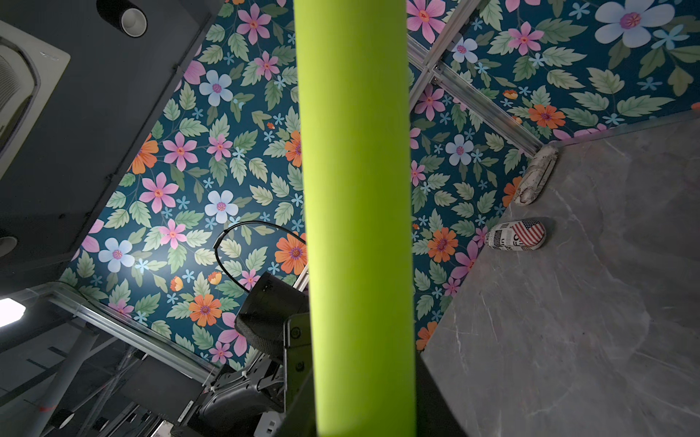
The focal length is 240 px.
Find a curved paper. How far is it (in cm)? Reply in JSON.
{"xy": [356, 188], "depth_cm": 5.1}
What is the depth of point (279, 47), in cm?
68.1
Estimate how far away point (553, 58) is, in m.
0.495
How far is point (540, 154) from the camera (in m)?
0.635
